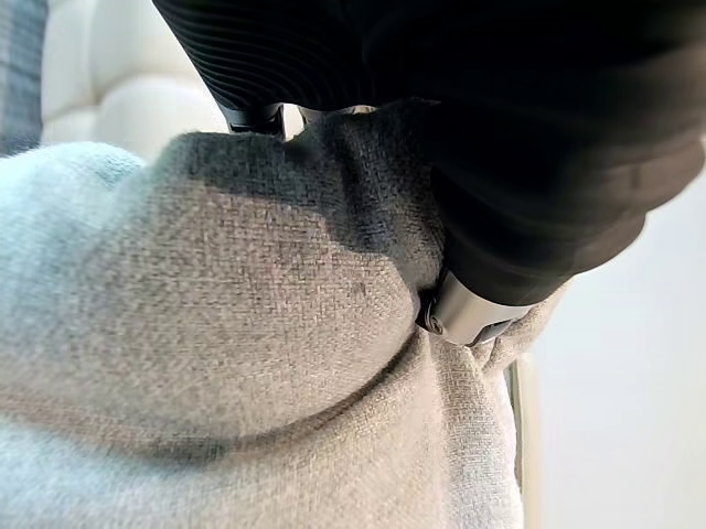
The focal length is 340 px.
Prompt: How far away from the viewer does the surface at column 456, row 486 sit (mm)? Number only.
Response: 100

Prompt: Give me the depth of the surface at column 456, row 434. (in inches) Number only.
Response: 4.1

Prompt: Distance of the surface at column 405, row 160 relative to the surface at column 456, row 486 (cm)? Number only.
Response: 9.1

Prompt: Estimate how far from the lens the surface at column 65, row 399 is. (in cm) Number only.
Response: 6.3

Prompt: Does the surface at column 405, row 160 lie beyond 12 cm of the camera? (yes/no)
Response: no

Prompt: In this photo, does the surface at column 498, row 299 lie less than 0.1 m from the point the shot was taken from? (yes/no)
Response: yes

